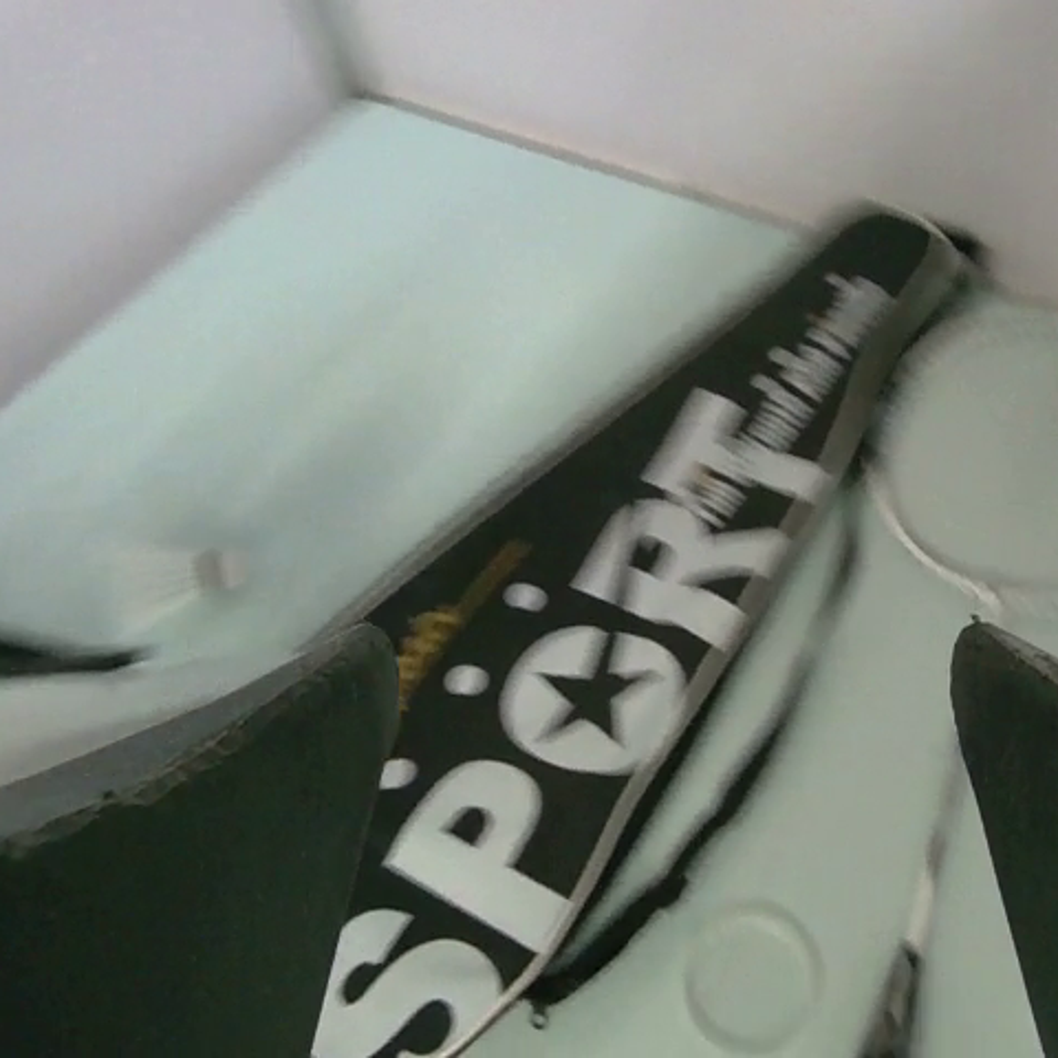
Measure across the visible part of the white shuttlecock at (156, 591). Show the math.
Physical span ~ 7.7 cm
Edges: (111, 591), (230, 591)
Apparent span = 230 - 111 = 119 px
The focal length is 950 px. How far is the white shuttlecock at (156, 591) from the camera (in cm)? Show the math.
Depth = focal length * physical span / apparent span = 950 * 7.7 / 119 = 61.5 cm
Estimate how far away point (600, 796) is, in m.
0.502
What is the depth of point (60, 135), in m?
0.726
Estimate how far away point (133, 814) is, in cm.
7.9
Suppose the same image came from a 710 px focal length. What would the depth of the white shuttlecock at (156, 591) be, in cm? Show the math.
Depth = focal length * physical span / apparent span = 710 * 7.7 / 119 = 45.9 cm
